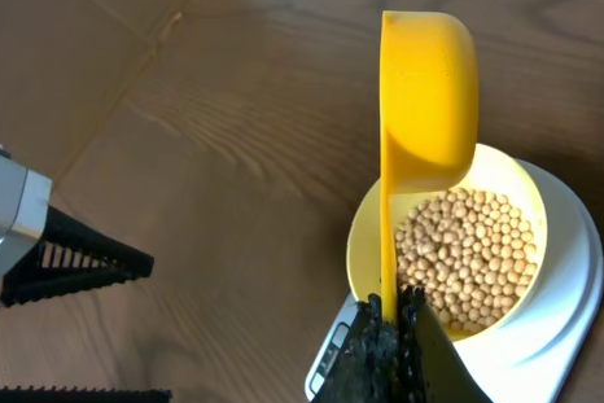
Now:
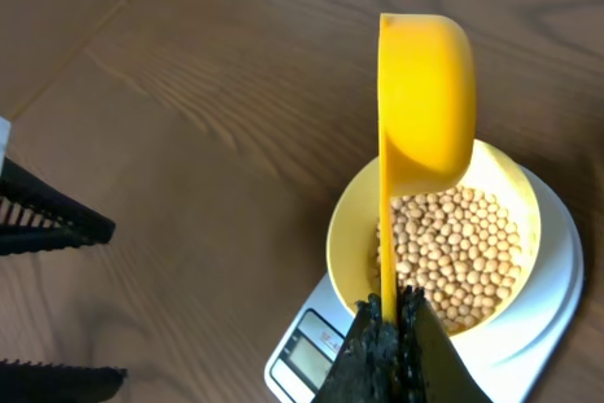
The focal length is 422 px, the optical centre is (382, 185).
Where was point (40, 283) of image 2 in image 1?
[101, 318]
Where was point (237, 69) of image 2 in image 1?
[259, 100]
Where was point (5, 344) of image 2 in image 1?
[75, 375]
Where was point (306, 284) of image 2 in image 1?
[336, 299]
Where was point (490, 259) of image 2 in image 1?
[505, 259]
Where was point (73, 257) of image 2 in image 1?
[125, 291]
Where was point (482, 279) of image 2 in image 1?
[500, 279]
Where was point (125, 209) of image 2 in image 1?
[166, 243]
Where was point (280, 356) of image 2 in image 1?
[318, 370]
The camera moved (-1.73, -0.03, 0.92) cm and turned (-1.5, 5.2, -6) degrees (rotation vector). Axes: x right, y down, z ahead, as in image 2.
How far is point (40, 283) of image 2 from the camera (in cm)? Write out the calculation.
Match in image 1: (101, 318)
Lens distortion: small
Without the rotation = (101, 318) rotated by (1.5, -5.2, 6) degrees = (31, 281)
Parallax in x = 31 - 40 = -9 px, too small to triangulate
Estimated depth: about 46.2 cm
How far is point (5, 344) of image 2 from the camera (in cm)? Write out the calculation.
Match in image 1: (75, 375)
Lens distortion: small
Without the rotation = (75, 375) rotated by (1.5, -5.2, 6) degrees = (-3, 339)
Parallax in x = -3 - 5 = -8 px, too small to triangulate
Estimated depth: about 43.6 cm
